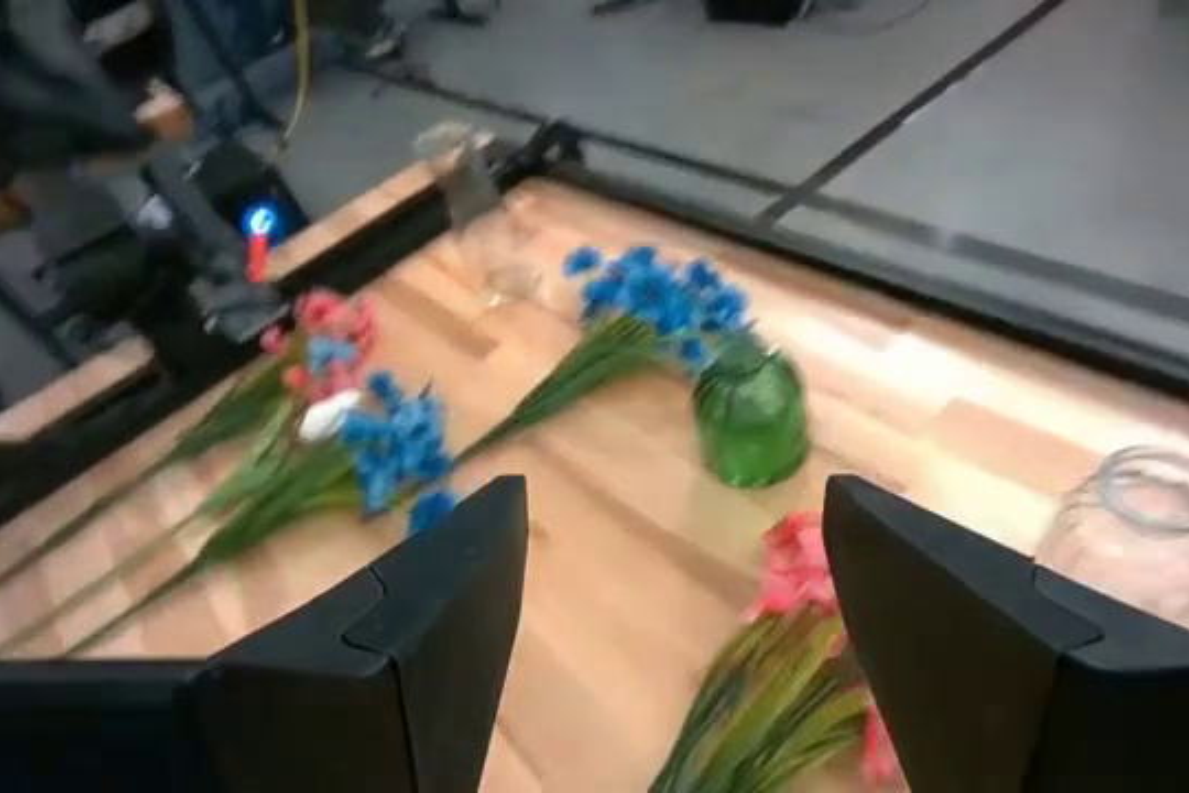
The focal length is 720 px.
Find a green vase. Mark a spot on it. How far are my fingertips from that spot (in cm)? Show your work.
Where the fingertips would meet: pixel (694, 510), depth ≈ 10.9 cm
Green vase: pixel (749, 397), depth ≈ 38.1 cm
Ahead = object depth - fingertip depth = 38.1 - 10.9 = 27.2 cm
Right of the fingertips ≈ 5.6 cm
Down from the fingertips ≈ -1.4 cm
Distance = √(ahead² + right² + down²) = √(27.2² + 5.6² + (-1.4)²) = 27.8 cm
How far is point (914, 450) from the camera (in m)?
0.40
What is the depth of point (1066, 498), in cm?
35.6
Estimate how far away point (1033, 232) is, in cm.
179.3
